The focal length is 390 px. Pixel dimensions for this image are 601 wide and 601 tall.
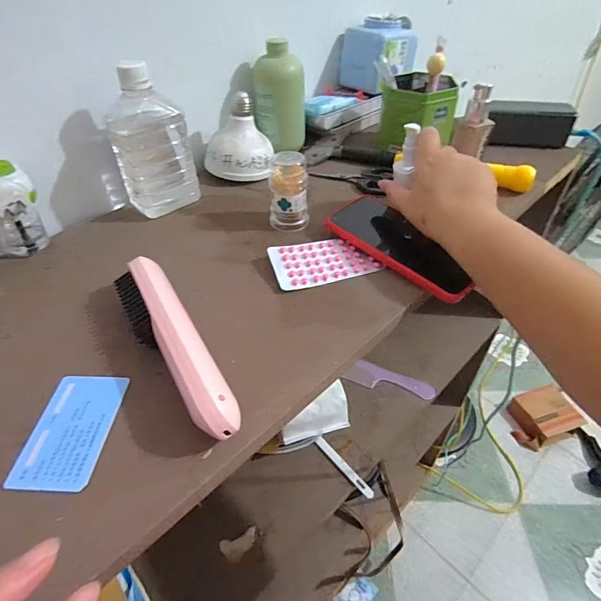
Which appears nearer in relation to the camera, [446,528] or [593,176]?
[593,176]

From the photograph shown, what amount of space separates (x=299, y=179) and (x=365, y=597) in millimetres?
1238

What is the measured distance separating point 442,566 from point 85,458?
4.248 ft

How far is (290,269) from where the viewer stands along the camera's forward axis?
389 mm

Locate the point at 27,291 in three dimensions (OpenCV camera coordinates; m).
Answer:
(-0.264, -0.009, 0.374)

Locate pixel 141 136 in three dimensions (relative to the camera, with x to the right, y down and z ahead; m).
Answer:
(-0.182, -0.187, 0.440)

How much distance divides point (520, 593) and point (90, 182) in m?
1.515

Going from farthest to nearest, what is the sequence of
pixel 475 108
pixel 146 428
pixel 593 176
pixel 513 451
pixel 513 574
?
pixel 513 451, pixel 513 574, pixel 593 176, pixel 475 108, pixel 146 428

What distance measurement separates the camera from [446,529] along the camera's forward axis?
1.255m

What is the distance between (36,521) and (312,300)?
0.254 metres

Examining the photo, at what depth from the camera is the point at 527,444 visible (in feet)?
4.765

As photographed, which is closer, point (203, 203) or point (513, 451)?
point (203, 203)

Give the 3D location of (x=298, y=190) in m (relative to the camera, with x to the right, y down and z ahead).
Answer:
(-0.002, -0.121, 0.427)

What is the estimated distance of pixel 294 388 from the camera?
0.987 ft

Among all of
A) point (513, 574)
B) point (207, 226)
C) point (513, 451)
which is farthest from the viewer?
point (513, 451)

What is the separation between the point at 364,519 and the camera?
0.853 meters

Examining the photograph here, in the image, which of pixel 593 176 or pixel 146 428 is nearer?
pixel 146 428

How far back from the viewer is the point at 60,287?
38.3cm

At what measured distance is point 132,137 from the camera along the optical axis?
1.418 ft

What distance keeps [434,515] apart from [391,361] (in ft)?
2.736

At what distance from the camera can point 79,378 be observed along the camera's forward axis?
12.18 inches

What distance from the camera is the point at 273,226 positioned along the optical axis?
45.5 centimetres

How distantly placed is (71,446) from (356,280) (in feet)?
0.891
